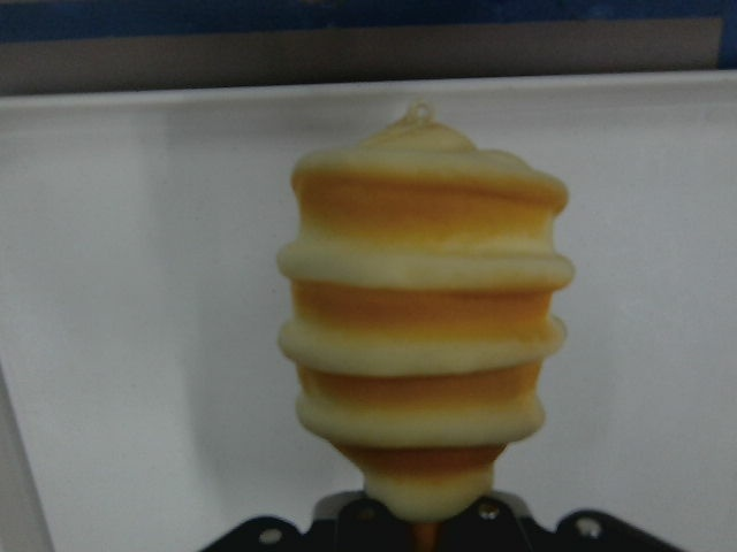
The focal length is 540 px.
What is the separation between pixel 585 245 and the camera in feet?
0.58

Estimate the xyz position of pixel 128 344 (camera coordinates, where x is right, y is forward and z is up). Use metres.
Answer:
(-0.080, 0.177, -0.023)

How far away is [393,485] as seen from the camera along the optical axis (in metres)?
0.11

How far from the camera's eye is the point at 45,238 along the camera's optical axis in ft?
0.54

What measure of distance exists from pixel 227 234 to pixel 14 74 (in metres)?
0.07

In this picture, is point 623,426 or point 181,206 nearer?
point 181,206

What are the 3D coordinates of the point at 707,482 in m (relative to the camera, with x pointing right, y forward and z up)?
(0.134, 0.211, -0.082)

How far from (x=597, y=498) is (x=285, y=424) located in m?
0.13

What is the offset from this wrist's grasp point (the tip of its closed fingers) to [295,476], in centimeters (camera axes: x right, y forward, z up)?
(-4.0, 3.7, -1.6)

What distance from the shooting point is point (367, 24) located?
153 mm

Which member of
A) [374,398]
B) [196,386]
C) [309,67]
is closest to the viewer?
[374,398]

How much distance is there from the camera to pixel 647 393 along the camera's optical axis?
196 millimetres

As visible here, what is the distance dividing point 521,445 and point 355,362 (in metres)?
0.12

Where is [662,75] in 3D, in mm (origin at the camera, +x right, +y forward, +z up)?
(86, 156, 59)

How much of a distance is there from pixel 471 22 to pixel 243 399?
0.463 feet

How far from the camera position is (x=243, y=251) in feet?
0.56

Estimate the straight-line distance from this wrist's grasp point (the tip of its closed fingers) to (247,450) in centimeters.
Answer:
6.5

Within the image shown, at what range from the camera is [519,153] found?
0.542 ft

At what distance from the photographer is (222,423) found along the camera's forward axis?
0.619 feet

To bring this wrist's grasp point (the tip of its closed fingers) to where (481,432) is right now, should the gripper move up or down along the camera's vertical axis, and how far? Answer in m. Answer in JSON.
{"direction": "up", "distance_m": 0.025}

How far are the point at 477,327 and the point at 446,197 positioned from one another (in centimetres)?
2.7

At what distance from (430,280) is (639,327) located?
11.9cm

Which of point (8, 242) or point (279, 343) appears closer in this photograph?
point (279, 343)

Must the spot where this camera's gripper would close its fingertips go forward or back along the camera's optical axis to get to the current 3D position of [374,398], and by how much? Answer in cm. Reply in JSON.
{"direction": "back", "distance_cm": 5.1}

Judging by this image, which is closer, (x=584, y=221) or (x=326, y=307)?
(x=326, y=307)

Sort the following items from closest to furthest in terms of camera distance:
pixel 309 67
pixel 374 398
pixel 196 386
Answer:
pixel 374 398
pixel 309 67
pixel 196 386

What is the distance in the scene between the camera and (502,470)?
20.3 cm
